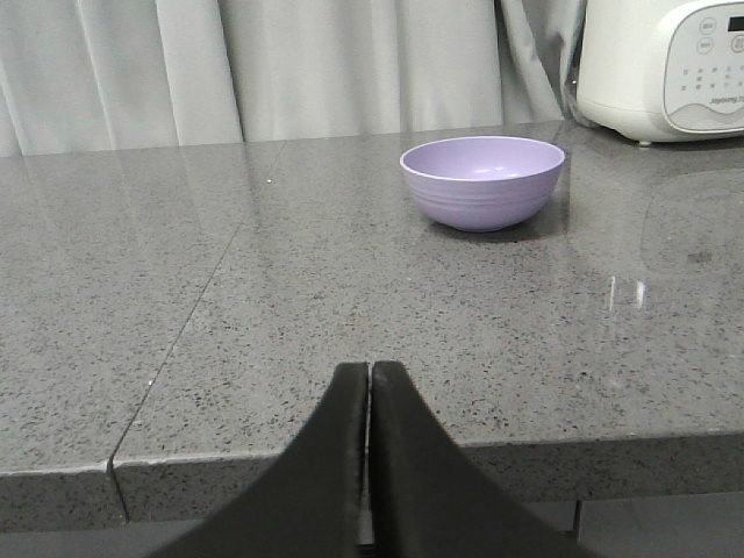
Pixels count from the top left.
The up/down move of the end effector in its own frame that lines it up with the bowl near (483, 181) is 3cm down.
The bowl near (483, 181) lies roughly 33cm from the fingertips.
